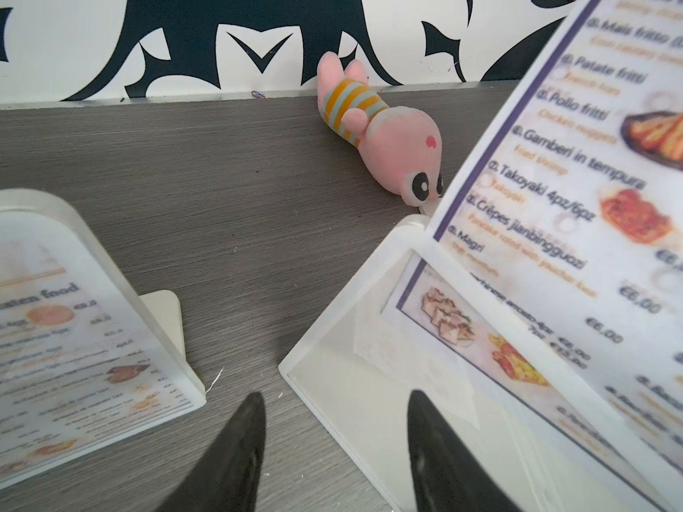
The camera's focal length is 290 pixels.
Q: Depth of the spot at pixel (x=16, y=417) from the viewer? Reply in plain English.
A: Relative to the camera, the spot at pixel (x=16, y=417) sits at a depth of 15.3 centimeters.
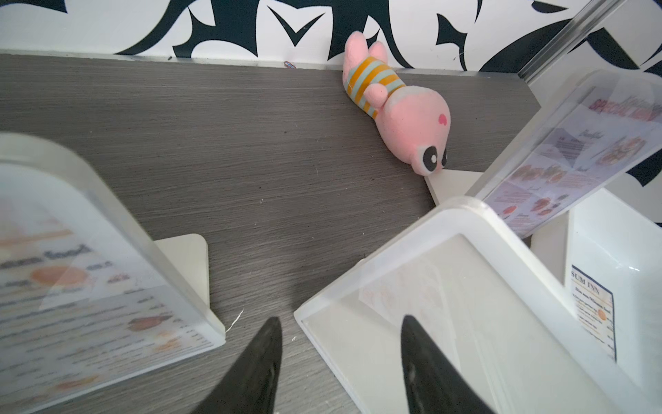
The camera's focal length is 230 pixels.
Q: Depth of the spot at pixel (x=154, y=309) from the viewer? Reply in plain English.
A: Relative to the camera, the spot at pixel (x=154, y=309) sits at a depth of 12.7 centimeters.
